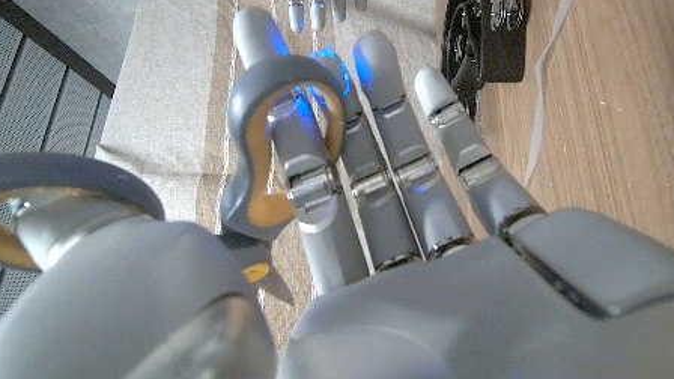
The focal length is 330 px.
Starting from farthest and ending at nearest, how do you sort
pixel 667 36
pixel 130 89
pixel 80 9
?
pixel 80 9, pixel 130 89, pixel 667 36

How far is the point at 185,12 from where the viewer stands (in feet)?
3.094

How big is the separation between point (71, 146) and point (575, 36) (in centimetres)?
190.8

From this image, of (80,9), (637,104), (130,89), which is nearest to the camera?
(637,104)

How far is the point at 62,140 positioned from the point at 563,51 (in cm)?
188.0

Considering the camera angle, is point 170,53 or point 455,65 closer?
point 455,65

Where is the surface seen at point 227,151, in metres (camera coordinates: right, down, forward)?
(-0.258, -0.086, 0.812)

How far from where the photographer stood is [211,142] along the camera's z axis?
0.822m

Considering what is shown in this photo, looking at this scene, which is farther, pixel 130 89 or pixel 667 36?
pixel 130 89

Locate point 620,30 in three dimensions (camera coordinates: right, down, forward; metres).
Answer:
(0.192, -0.099, 0.214)

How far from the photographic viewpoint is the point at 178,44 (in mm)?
914

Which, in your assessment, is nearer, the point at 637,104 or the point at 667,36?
the point at 667,36

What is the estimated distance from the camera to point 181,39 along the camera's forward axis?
3.012 ft

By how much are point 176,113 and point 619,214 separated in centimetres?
88.6

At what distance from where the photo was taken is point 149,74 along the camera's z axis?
0.893 meters

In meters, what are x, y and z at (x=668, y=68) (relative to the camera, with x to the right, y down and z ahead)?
(0.188, -0.063, 0.178)

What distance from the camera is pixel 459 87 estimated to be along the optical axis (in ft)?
1.612

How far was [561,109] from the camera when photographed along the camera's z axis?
0.283 metres

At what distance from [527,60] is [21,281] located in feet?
5.681

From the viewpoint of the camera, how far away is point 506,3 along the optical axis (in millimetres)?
355

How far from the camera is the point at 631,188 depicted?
0.679 feet

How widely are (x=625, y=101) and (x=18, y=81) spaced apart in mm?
1860

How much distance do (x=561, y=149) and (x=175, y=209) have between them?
74.1 centimetres
